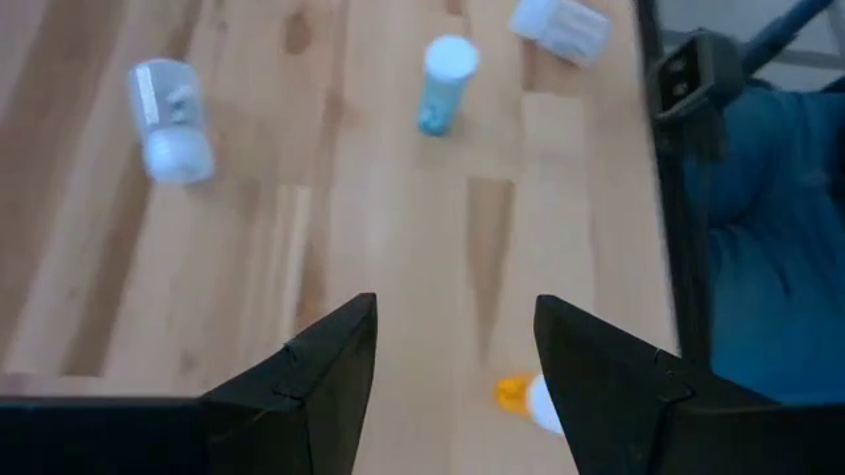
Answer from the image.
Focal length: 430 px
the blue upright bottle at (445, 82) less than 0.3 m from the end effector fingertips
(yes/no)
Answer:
Yes.
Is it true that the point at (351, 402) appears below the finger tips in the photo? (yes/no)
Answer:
Yes.
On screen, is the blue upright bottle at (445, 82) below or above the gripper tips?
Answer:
Above.
